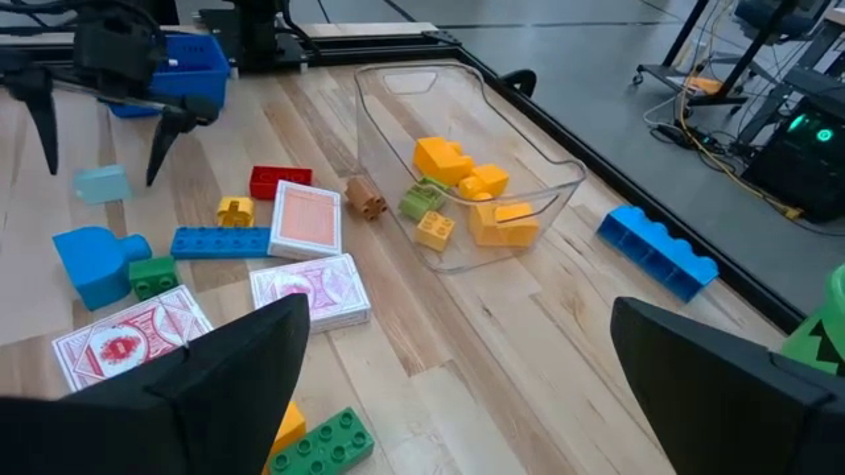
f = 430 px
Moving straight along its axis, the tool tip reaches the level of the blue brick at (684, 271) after 33 centimetres.
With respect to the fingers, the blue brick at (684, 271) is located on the right.
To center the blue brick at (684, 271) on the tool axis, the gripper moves 27 centimetres to the right and 14 centimetres down.
